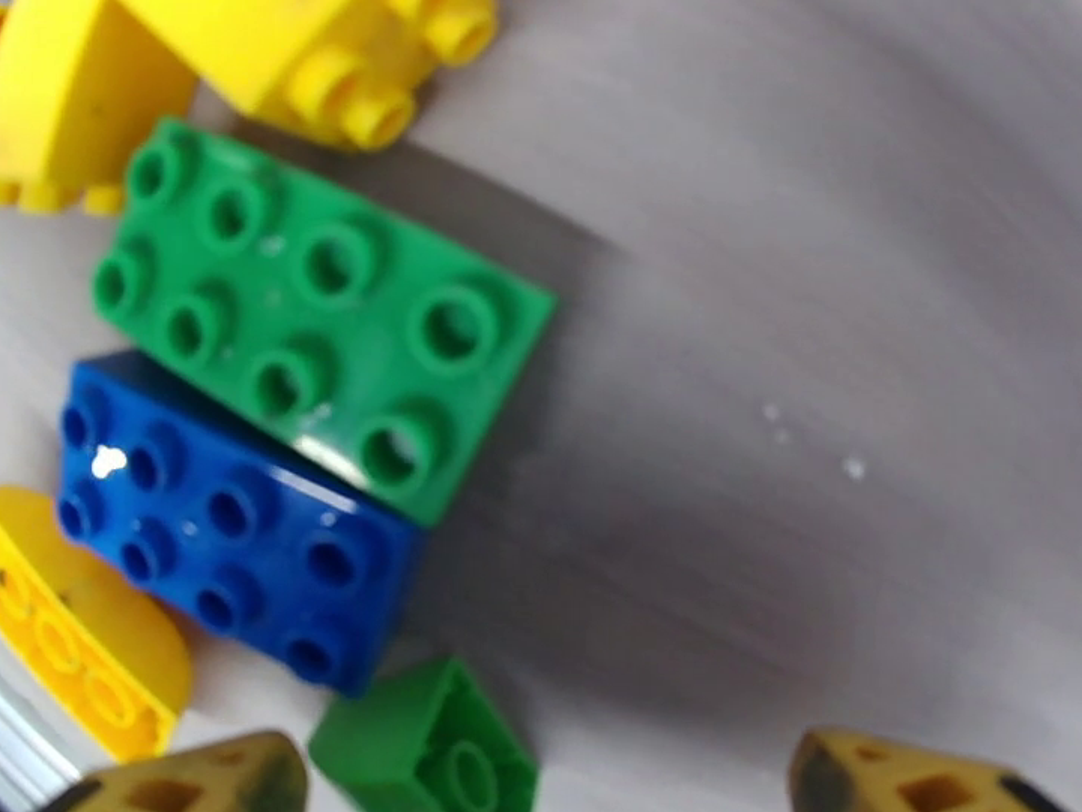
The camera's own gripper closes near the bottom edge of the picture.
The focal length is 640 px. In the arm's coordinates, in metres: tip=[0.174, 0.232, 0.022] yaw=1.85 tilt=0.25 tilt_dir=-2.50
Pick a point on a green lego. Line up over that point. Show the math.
Green lego: pixel (445, 773)
Where the gripper would land: (578, 718)
Offset right in the image ≈ -0.019 m
Offset up in the image ≈ 0.004 m
Image right, in the arm's axes = (cos(yaw), sin(yaw)) = (cos(1.85), sin(1.85)) = (-0.276, 0.961)
Image up, in the arm's axes = (-sin(yaw), cos(yaw)) = (-0.961, -0.276)
Move = offset right × image right + offset up × image up = -0.019 × (-0.276, 0.961) + 0.004 × (-0.961, -0.276) = (0.001, -0.019) m
Goal = tip + move = (0.174, 0.232) + (0.001, -0.019) = (0.175, 0.213) m
Distance to move = √(0.001² + (-0.019)²) = 0.019 m
Lined up already (within 0.02 m)? 0.019 < 0.02, so yes
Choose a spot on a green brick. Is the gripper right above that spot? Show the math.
Green brick: pixel (374, 345)
Where the gripper would land: (578, 718)
Offset right in the image ≈ -0.023 m
Offset up in the image ≈ 0.066 m
Image right, in the arm's axes = (cos(yaw), sin(yaw)) = (cos(1.85), sin(1.85)) = (-0.276, 0.961)
Image up, in the arm's axes = (-sin(yaw), cos(yaw)) = (-0.961, -0.276)
Move = offset right × image right + offset up × image up = -0.023 × (-0.276, 0.961) + 0.066 × (-0.961, -0.276) = (-0.057, -0.040) m
Goal = tip + move = (0.174, 0.232) + (-0.057, -0.040) = (0.117, 0.192) m
Distance to move = √((-0.057)² + (-0.040)²) = 0.070 m
Lined up (within 0.02 m)? 0.070 ≥ 0.02, so no
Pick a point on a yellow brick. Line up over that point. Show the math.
Yellow brick: pixel (95, 639)
Where the gripper would land: (578, 718)
Offset right in the image ≈ -0.084 m
Offset up in the image ≈ 0.019 m
Image right, in the arm's axes = (cos(yaw), sin(yaw)) = (cos(1.85), sin(1.85)) = (-0.276, 0.961)
Image up, in the arm's axes = (-sin(yaw), cos(yaw)) = (-0.961, -0.276)
Move = offset right × image right + offset up × image up = -0.084 × (-0.276, 0.961) + 0.019 × (-0.961, -0.276) = (0.005, -0.086) m
Goal = tip + move = (0.174, 0.232) + (0.005, -0.086) = (0.179, 0.146) m
Distance to move = √(0.005² + (-0.086)²) = 0.086 m
Lined up already (within 0.02 m)? 0.086 ≥ 0.02, so no
